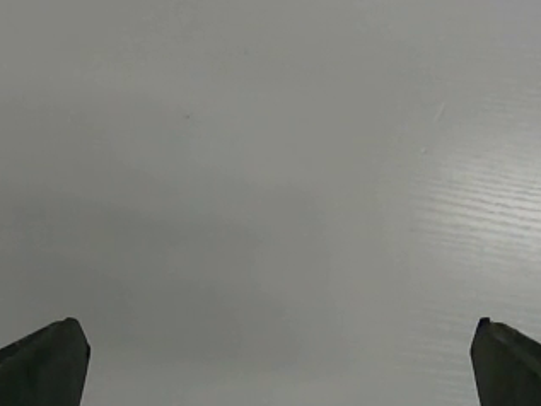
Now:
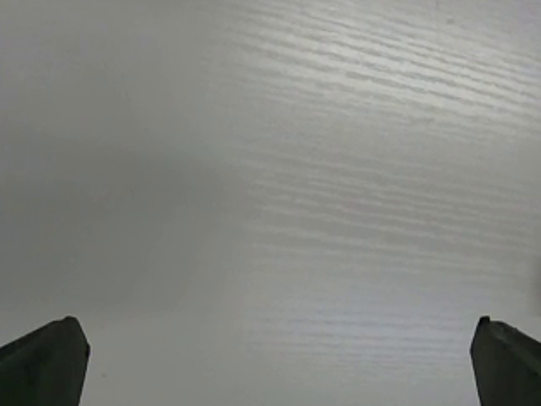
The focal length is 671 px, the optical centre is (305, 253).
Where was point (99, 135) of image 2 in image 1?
[165, 244]
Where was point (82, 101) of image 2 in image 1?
[154, 221]
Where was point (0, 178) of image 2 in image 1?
[101, 274]
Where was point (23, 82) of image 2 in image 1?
[117, 210]
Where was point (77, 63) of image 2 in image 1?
[151, 197]
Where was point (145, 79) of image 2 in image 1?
[195, 205]
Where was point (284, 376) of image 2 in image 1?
out of view
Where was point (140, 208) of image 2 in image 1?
[192, 297]
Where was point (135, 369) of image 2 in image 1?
out of view
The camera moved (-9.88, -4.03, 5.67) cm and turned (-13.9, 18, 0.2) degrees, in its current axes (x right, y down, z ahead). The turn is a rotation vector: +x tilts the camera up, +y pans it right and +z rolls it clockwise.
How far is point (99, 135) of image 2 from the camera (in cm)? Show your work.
Same point in image 1: (165, 244)
Lens distortion: small
Without the rotation = (165, 244) rotated by (13.9, -18, -0.2) degrees = (-91, 65)
Shift in x = -91 - 99 = -190 px
Pixels from centre = -91 - 305 = -396 px
Depth = (focal length * move right - pixels from centre * move ahead) / shift = (671 * (-9.88) - (-396) * 5.67) / (-190) = (-6629.48 - (-2245.32)) / (-190) = -4384.16 / (-190) = 23.1 cm
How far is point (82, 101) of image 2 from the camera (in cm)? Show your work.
Same point in image 1: (154, 221)
Lens distortion: small
Without the rotation = (154, 221) rotated by (13.9, -18, -0.2) degrees = (-108, 36)
Shift in x = -108 - 82 = -190 px
Pixels from centre = -108 - 305 = -413 px
Depth = (focal length * move right - pixels from centre * move ahead) / shift = (671 * (-9.88) - (-413) * 5.67) / (-190) = (-6629.48 - (-2341.71)) / (-190) = -4287.77 / (-190) = 22.6 cm
